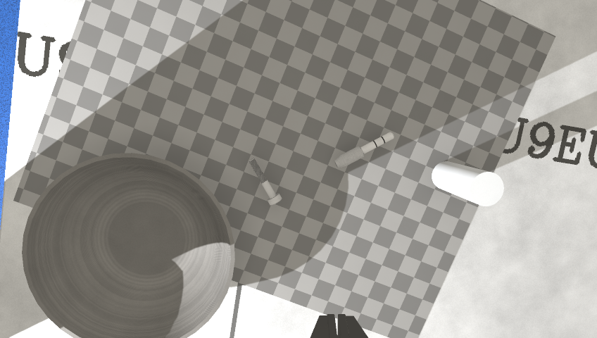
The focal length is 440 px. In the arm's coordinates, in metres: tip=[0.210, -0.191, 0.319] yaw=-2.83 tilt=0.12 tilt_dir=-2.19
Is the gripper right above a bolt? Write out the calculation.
Bolt: pixel (265, 184)
Where the gripper would land: (290, 194)
Error right in the image ~ -0.022 m
Error up in the image ~ 0.011 m
Image right, in the arm's axes = (cos(yaw), sin(yaw)) = (cos(-2.83), sin(-2.83)) = (-0.952, -0.307)
Image up, in the arm's axes = (-sin(yaw), cos(yaw)) = (0.307, -0.952)
Move = error right * image right + error up * image up = -0.022 * (-0.952, -0.307) + 0.011 * (0.307, -0.952) = (0.024, -0.004) m
Target = tip + move = (0.210, -0.191) + (0.024, -0.004) = (0.234, -0.195) m
Distance to move = sqrt(0.024**2 + (-0.004)**2) = 0.024 m
Lined up (within 0.02 m)? 0.024 >= 0.02, so no
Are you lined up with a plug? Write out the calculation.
Plug: pixel (361, 151)
Where the gripper would land: (290, 194)
Error right in the image ~ 0.057 m
Error up in the image ~ 0.037 m
Image right, in the arm's axes = (cos(yaw), sin(yaw)) = (cos(-2.83), sin(-2.83)) = (-0.952, -0.307)
Image up, in the arm's axes = (-sin(yaw), cos(yaw)) = (0.307, -0.952)
Move = error right * image right + error up * image up = 0.057 * (-0.952, -0.307) + 0.037 * (0.307, -0.952) = (-0.043, -0.053) m
Target = tip + move = (0.210, -0.191) + (-0.043, -0.053) = (0.167, -0.244) m
Distance to move = sqrt((-0.043)**2 + (-0.053)**2) = 0.068 m
Lined up (within 0.02 m)? 0.068 >= 0.02, so no
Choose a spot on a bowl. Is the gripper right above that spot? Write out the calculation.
Bowl: pixel (128, 249)
Where the gripper would land: (290, 194)
Error right in the image ~ -0.135 m
Error up in the image ~ -0.043 m
Image right, in the arm's axes = (cos(yaw), sin(yaw)) = (cos(-2.83), sin(-2.83)) = (-0.952, -0.307)
Image up, in the arm's axes = (-sin(yaw), cos(yaw)) = (0.307, -0.952)
Move = error right * image right + error up * image up = -0.135 * (-0.952, -0.307) + (-0.043) * (0.307, -0.952) = (0.115, 0.082) m
Target = tip + move = (0.210, -0.191) + (0.115, 0.082) = (0.325, -0.109) m
Distance to move = sqrt(0.115**2 + 0.082**2) = 0.141 m
Lined up (within 0.02 m)? 0.141 >= 0.02, so no
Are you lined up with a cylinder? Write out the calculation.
Cylinder: pixel (469, 183)
Where the gripper would land: (290, 194)
Error right in the image ~ 0.122 m
Error up in the image ~ 0.019 m
Image right, in the arm's axes = (cos(yaw), sin(yaw)) = (cos(-2.83), sin(-2.83)) = (-0.952, -0.307)
Image up, in the arm's axes = (-sin(yaw), cos(yaw)) = (0.307, -0.952)
Move = error right * image right + error up * image up = 0.122 * (-0.952, -0.307) + 0.019 * (0.307, -0.952) = (-0.110, -0.056) m
Target = tip + move = (0.210, -0.191) + (-0.110, -0.056) = (0.100, -0.247) m
Distance to move = sqrt((-0.110)**2 + (-0.056)**2) = 0.123 m
Lined up (within 0.02 m)? 0.123 >= 0.02, so no
